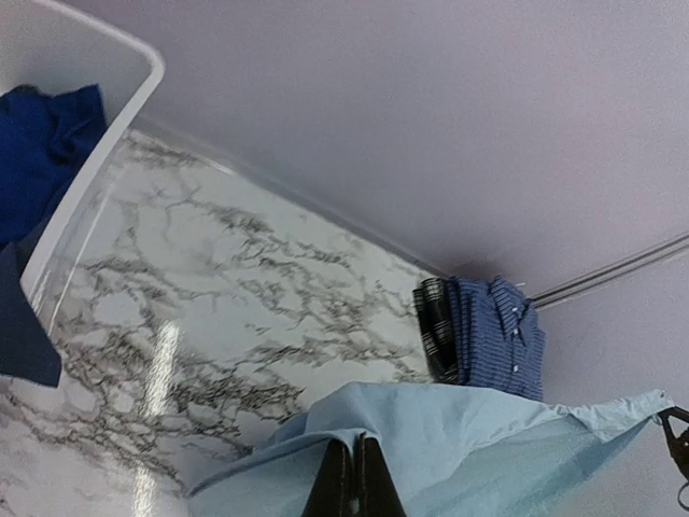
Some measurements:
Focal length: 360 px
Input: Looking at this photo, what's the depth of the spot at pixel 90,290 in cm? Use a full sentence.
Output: The distance from the camera to the spot at pixel 90,290 comes out to 32.0 centimetres.
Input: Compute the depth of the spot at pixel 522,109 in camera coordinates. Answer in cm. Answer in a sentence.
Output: The distance from the camera to the spot at pixel 522,109 is 41.3 centimetres.
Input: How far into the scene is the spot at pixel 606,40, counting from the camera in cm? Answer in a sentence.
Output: The estimated depth of the spot at pixel 606,40 from the camera is 30.2 centimetres.
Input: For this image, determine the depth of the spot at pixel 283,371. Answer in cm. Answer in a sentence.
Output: The estimated depth of the spot at pixel 283,371 from the camera is 44.2 centimetres.
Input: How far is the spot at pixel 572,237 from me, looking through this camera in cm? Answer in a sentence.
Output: The photo places the spot at pixel 572,237 at a depth of 65.1 centimetres.
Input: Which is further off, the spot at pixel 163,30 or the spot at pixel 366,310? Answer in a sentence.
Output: Between the spot at pixel 163,30 and the spot at pixel 366,310, the one lying at greater depth is the spot at pixel 366,310.
